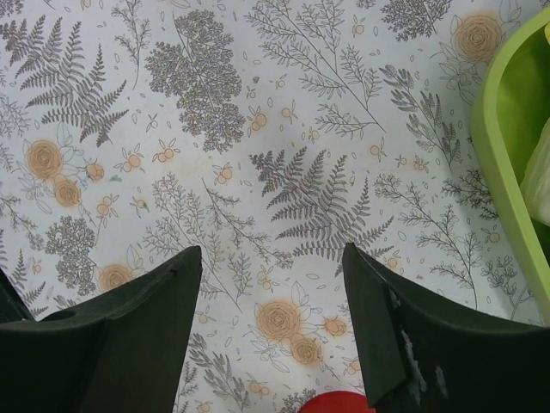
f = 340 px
**Question:** Determine the axial distance between the fingertips and the green bowl at [510, 114]. Use a full sentence.
**Answer:** Depth-wise, along the approach, the green bowl at [510, 114] lies in front of the fingers by 16.9cm.

**Question:** Would you need to slide right to line up with the green bowl at [510, 114]? (Y/N)
**Answer:** Y

